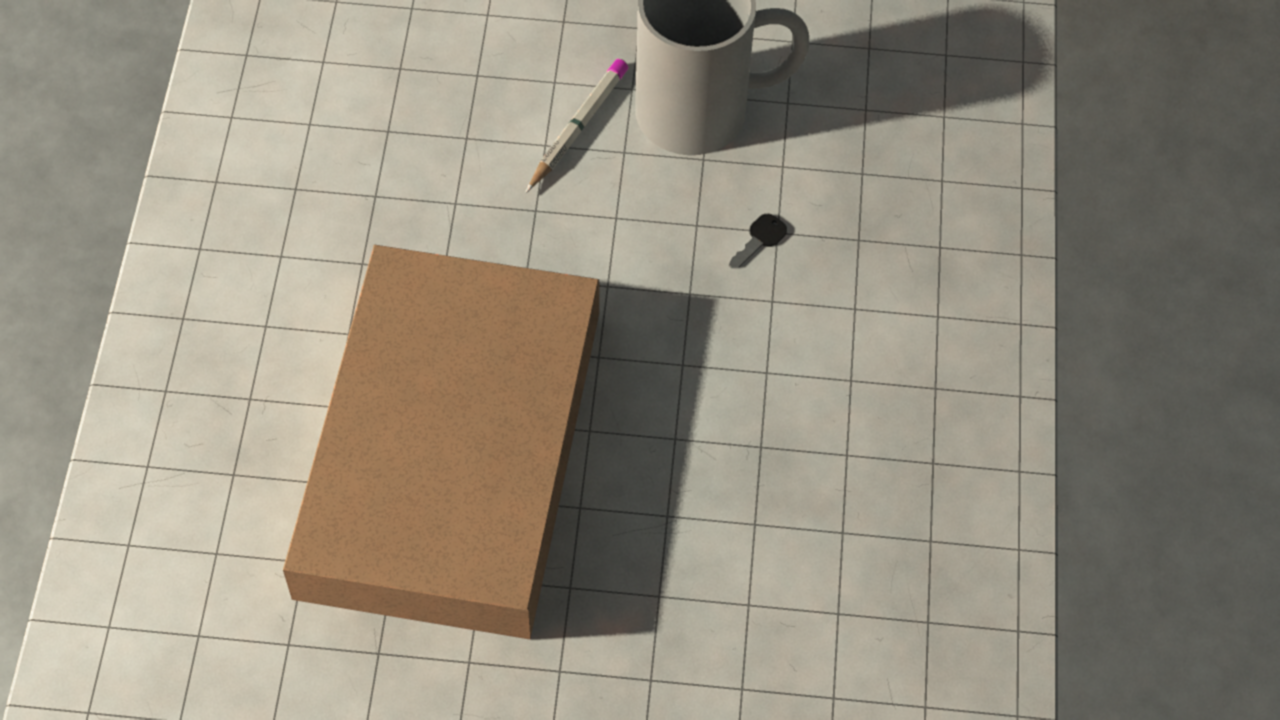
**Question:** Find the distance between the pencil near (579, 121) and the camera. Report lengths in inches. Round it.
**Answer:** 53 inches

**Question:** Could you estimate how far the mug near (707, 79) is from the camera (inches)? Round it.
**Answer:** 50 inches

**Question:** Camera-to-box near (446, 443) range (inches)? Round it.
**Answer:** 47 inches

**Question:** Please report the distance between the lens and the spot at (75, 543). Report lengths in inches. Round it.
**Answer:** 47 inches

